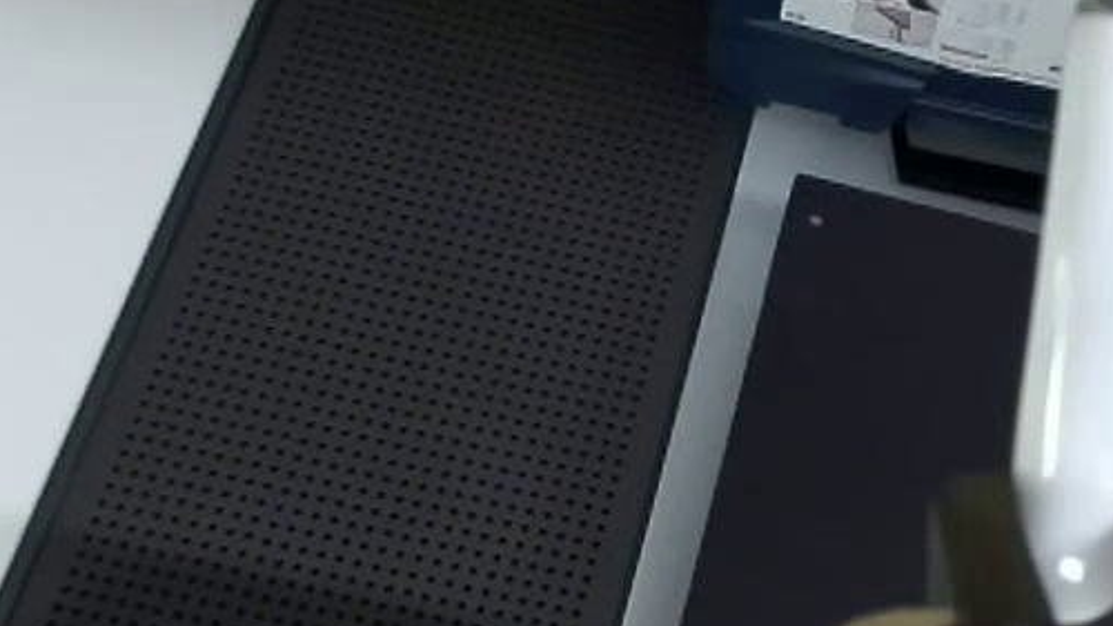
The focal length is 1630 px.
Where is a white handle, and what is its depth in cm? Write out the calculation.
Position in the image: (1080, 395)
Edges: (1070, 625), (1102, 11)
Span in pixels = sqrt((1102 - 1070)^2 + (625 - 11)^2) = 615 px
Actual span: about 5.9 cm
Distance = focal length * actual span / span in pixels = 1630 * 5.9 / 615 = 15.6 cm
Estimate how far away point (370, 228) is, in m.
0.95
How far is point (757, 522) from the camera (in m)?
0.86
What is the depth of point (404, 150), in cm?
97.2
